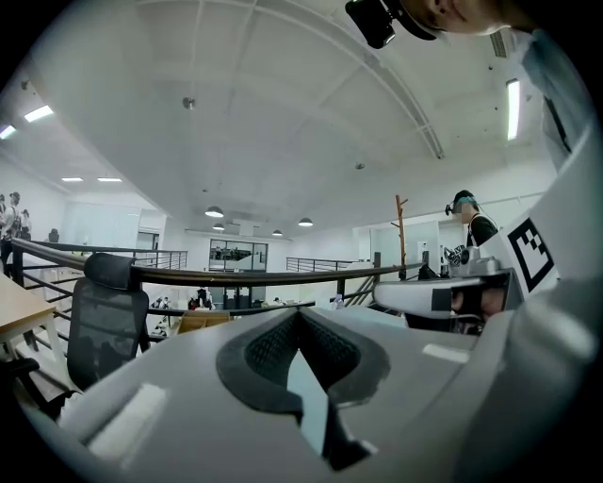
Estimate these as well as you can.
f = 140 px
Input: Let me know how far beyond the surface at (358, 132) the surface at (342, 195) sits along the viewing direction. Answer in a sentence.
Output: Measured from the camera, the surface at (342, 195) sits behind the surface at (358, 132) by 2.37 meters.
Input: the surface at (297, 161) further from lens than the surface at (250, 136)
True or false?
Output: True
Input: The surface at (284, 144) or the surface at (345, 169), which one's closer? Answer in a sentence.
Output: Of the surface at (345, 169) and the surface at (284, 144), the one in front from the camera's view is the surface at (284, 144).
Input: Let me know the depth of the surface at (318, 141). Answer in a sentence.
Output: The camera is separated from the surface at (318, 141) by 2.66 meters.
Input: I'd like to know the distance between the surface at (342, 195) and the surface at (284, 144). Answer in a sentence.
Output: From the surface at (342, 195) to the surface at (284, 144) it is 2.66 meters.
